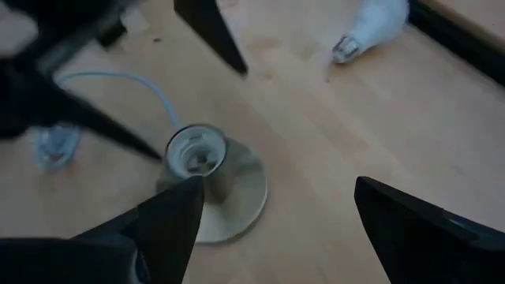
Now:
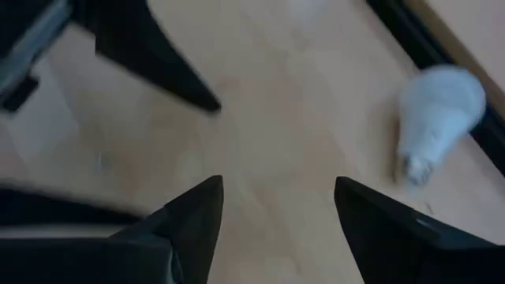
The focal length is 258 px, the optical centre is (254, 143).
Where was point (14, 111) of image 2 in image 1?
moved
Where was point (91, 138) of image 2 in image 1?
[158, 28]
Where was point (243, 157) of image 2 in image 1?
[244, 34]
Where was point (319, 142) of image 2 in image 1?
[293, 27]
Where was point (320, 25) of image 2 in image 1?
out of view
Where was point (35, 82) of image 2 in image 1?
moved
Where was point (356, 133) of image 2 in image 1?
[319, 22]
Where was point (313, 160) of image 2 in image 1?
[289, 35]
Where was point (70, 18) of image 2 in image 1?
moved
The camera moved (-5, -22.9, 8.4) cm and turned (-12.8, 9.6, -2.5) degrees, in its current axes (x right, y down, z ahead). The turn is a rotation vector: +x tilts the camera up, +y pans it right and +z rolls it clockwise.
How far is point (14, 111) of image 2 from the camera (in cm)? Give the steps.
Same point in image 1: it moved, so can't triangulate
Depth by eye ≈ 11.5 cm
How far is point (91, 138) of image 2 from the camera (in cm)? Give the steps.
Same point in image 1: (158, 28)
Lens distortion: small
With the camera's turn undone = (158, 28) rotated by (12.8, -9.6, 2.5) degrees = (93, -72)
Disparity in y = -72 - 138 = -210 px
Pixels from centre = -72 - 143 = -215 px
Depth = (focal length · move down - pixels from centre · move ahead) / disparity = (258 · (-22.9) - (-215) · 8.4) / (-210) = (-5908.2 - (-1806)) / (-210) = -4102.2 / (-210) = 19.5 cm
